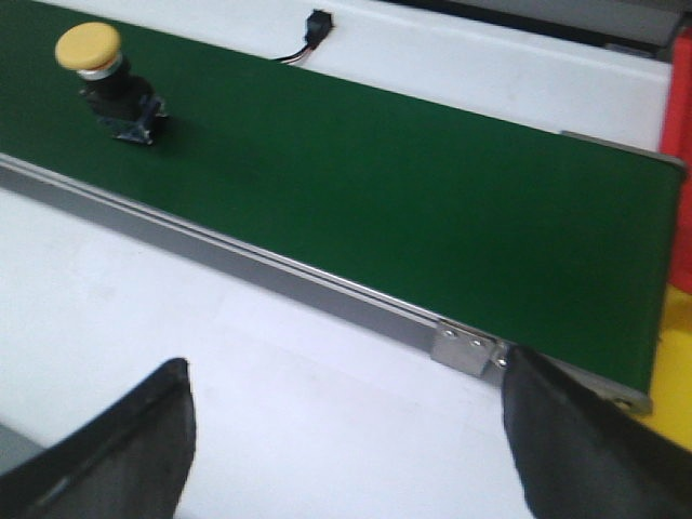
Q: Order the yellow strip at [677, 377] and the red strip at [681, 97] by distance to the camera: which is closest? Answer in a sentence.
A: The nearer to the camera, of the yellow strip at [677, 377] and the red strip at [681, 97], is the yellow strip.
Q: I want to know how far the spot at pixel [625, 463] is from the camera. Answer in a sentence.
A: The estimated depth of the spot at pixel [625, 463] from the camera is 71 mm.
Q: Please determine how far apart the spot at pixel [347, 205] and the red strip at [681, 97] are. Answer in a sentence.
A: As the crow flies, the spot at pixel [347, 205] to the red strip at [681, 97] is 275 mm.
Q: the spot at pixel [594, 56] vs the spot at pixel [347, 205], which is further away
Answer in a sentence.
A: Of the spot at pixel [594, 56] and the spot at pixel [347, 205], the one farther from the camera is the spot at pixel [594, 56].
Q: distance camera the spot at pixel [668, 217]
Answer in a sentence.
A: Along the camera's viewing axis, the spot at pixel [668, 217] is 316 mm out.
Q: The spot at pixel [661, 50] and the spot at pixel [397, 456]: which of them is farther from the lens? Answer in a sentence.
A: From the camera's viewpoint, the farther of the spot at pixel [661, 50] and the spot at pixel [397, 456] is the spot at pixel [661, 50].
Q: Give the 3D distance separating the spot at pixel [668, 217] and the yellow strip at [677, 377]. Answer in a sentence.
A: The real-world distance between the spot at pixel [668, 217] and the yellow strip at [677, 377] is approximately 103 mm.
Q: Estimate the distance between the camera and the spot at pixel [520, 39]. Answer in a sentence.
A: The camera is separated from the spot at pixel [520, 39] by 492 mm.
